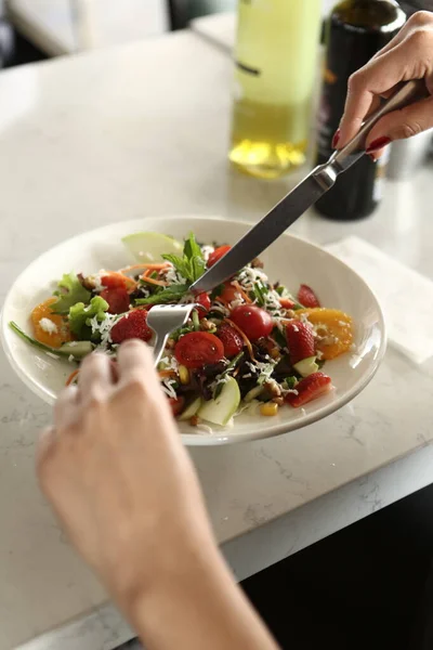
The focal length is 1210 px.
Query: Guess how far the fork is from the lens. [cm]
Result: About 81.1 cm.
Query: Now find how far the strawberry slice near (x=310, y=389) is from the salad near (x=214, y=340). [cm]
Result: About 7.1 cm, straight-line.
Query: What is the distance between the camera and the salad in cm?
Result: Close to 81.2 cm.
